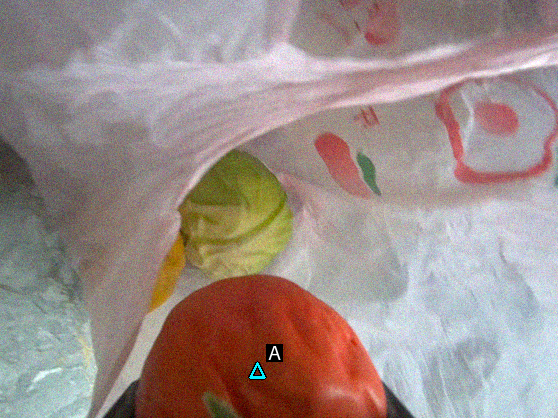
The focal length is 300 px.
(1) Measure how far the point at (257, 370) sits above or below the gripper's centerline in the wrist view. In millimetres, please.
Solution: 30 millimeters up
